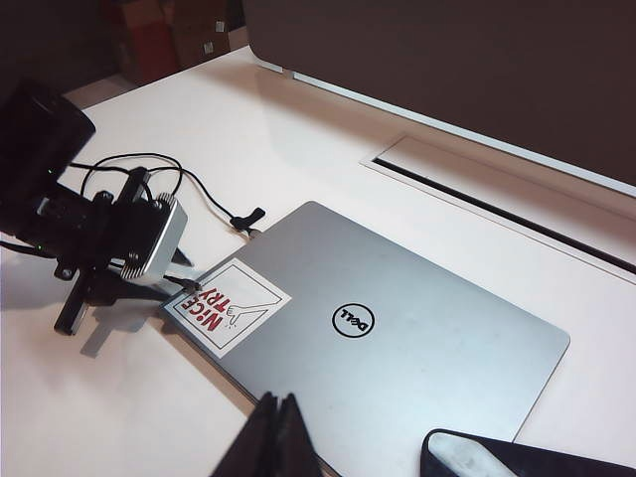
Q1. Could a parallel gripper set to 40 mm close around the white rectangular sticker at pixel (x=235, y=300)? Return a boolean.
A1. false

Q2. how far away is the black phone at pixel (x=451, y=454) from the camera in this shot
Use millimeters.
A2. 332 mm or so.

